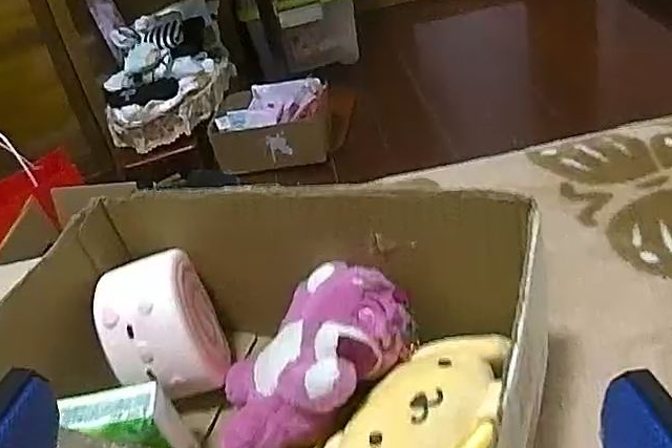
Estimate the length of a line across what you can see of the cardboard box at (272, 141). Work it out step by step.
Actual size ≈ 24.5 cm
Endpoints: (214, 156), (330, 128)
Apparent size = sqrt((330 - 214)^2 + (156 - 128)^2) = 119 px
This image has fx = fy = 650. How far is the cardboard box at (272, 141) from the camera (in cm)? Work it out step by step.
Depth = focal length * actual size / apparent size = 650 * 24.5 / 119 = 133.8 cm
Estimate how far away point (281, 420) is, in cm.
29.2
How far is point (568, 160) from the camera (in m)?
0.448
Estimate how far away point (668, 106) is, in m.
1.311
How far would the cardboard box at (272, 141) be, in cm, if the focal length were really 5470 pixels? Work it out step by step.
Depth = focal length * actual size / apparent size = 5470 * 24.5 / 119 = 1126.2 cm
